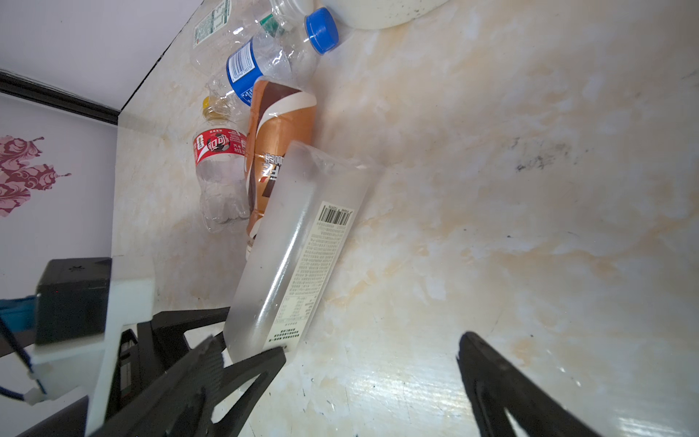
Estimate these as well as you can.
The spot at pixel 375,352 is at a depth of 19.5 cm.
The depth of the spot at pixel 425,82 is 19.0 cm.
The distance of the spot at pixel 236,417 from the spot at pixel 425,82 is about 27.1 cm.
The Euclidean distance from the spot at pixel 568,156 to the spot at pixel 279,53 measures 24.1 cm.
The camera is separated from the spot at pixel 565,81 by 14.2 cm.
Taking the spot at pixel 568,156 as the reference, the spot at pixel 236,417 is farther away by 3.6 cm.
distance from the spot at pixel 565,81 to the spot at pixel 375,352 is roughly 21.1 cm
